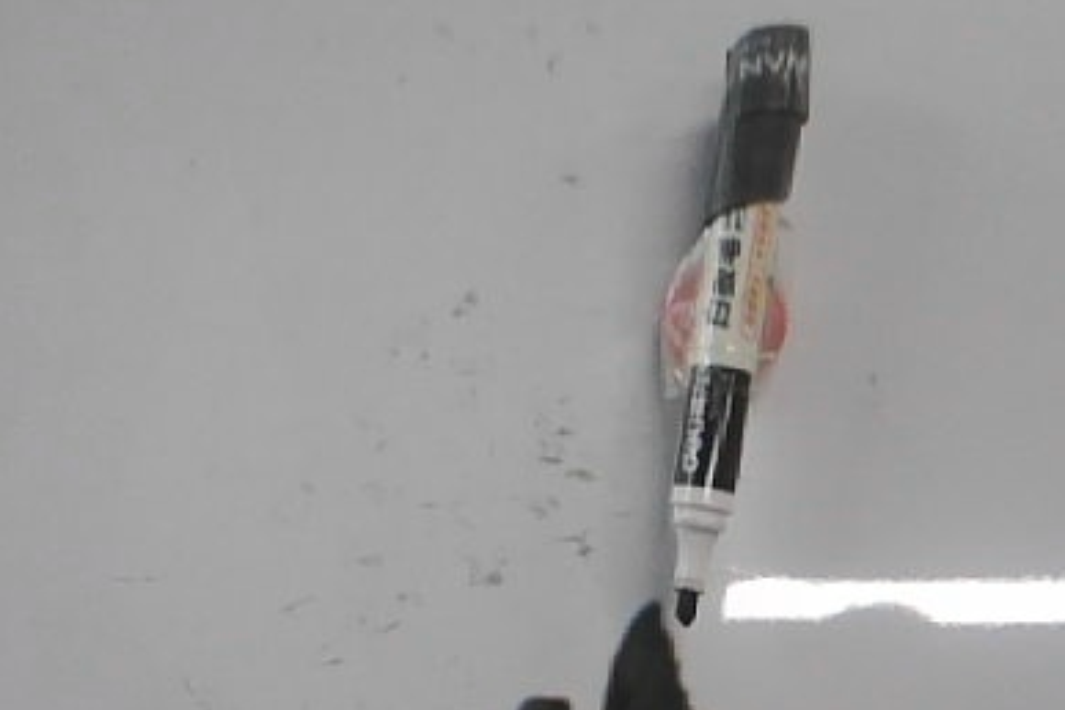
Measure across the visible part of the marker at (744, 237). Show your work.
Real size ≈ 13.9 cm
Opposite edges: (688, 623), (776, 24)
Apparent size = sqrt((776 - 688)^2 + (623 - 24)^2) = 605 px
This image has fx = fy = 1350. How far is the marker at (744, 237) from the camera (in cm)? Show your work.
Depth = focal length * real size / apparent size = 1350 * 13.9 / 605 = 31.0 cm
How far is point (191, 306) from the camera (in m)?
0.336
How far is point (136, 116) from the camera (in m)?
0.343
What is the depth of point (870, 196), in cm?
33.7
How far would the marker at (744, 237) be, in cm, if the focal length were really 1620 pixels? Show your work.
Depth = focal length * real size / apparent size = 1620 * 13.9 / 605 = 37.2 cm
